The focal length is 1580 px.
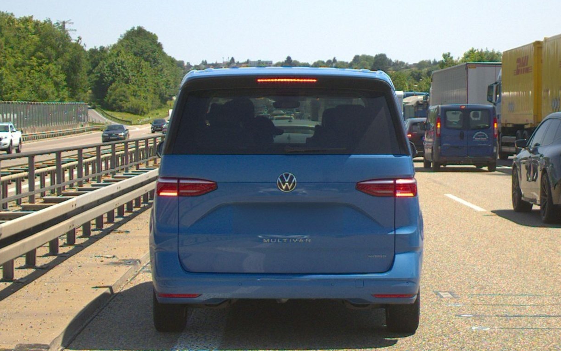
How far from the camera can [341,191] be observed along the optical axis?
409 inches

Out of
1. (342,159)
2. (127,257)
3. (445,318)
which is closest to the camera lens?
(342,159)

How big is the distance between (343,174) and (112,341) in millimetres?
2029

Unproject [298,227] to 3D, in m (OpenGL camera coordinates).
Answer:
(0.12, -0.34, -10.45)

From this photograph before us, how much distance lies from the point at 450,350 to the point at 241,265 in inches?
60.1

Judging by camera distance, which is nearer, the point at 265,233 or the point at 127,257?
the point at 265,233

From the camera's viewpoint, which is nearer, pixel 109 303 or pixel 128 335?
pixel 128 335

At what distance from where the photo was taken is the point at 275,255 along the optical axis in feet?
34.0

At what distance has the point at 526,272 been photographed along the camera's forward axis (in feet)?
53.0

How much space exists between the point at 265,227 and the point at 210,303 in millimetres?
625

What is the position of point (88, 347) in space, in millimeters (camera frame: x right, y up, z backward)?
(-1289, -1149, -10701)

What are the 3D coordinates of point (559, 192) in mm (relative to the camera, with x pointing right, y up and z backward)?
(4190, -255, -23677)

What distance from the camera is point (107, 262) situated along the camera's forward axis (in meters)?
16.1

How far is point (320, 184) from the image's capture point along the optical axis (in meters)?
10.4

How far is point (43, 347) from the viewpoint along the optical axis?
10211 mm

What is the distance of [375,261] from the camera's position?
1041 cm

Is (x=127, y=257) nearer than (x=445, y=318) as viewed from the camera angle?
No

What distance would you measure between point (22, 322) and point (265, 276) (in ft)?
6.61

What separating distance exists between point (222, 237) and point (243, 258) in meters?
0.19

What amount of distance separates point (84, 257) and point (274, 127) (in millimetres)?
6141

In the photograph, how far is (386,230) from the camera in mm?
10429

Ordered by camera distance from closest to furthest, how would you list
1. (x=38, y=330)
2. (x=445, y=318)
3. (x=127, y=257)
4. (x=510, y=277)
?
(x=38, y=330), (x=445, y=318), (x=510, y=277), (x=127, y=257)

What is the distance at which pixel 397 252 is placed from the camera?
10.4 m
